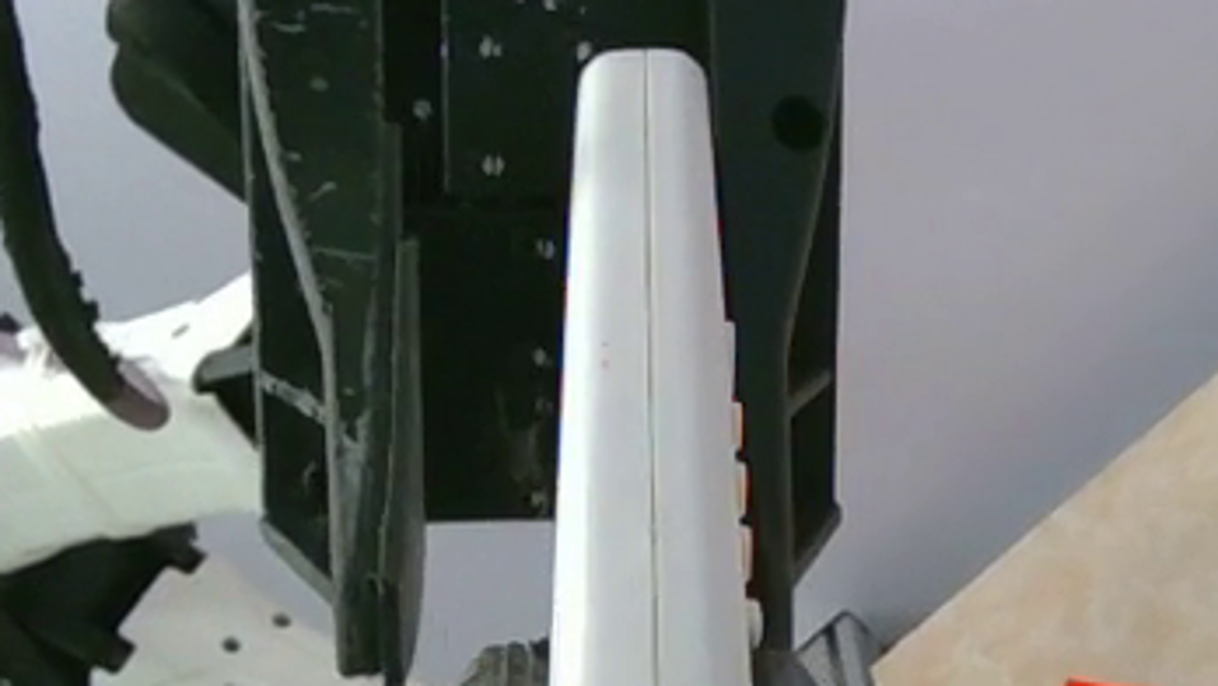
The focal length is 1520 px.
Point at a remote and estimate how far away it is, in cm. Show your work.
Pixel: (652, 495)
Opposite edges: (551, 635), (747, 630)
Size in the image = sqrt((747 - 551)^2 + (635 - 630)^2) = 196 px
Real size ≈ 1.5 cm
Depth = focal length * real size / size in the image = 1520 * 1.5 / 196 = 11.6 cm
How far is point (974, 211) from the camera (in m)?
0.783
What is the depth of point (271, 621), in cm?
53.0
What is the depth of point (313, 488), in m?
0.224
